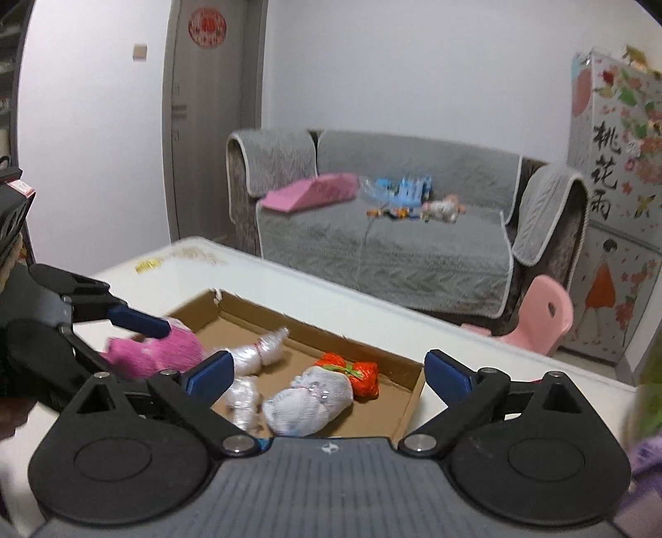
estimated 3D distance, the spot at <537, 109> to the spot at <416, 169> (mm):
773
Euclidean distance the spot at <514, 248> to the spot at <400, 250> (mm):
419
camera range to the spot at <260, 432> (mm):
276
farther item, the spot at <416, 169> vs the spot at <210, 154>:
spot at <210, 154>
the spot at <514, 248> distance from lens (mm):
932
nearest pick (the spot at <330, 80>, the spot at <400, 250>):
spot at <400, 250>
